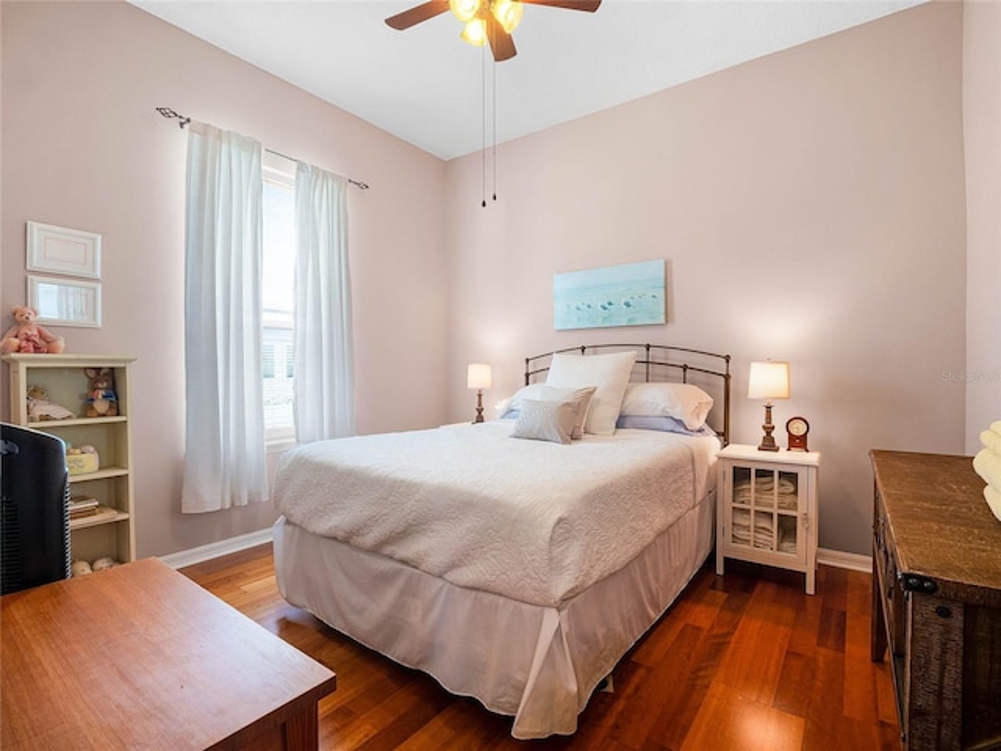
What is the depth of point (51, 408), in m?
2.154
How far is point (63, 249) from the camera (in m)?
2.301
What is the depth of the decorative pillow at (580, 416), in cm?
261.1
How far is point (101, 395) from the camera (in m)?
2.336
